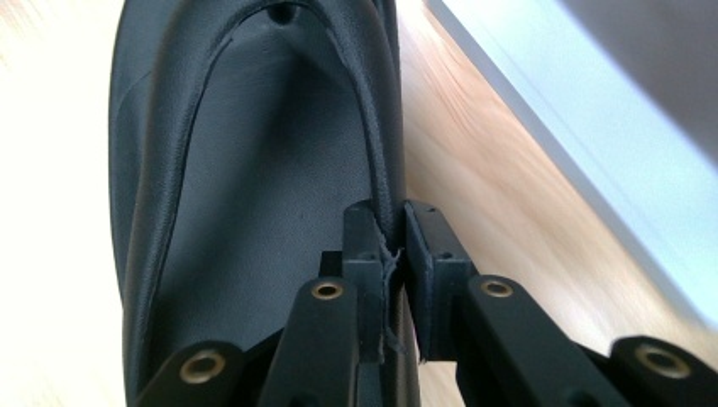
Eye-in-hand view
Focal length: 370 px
real distance the flip-flop at [237, 170] to the white stand at [595, 161]: 17.2 centimetres.
the flip-flop at [237, 170] z distance from camera: 14.8 centimetres.
depth at the surface at [652, 41]: 20.0 centimetres.
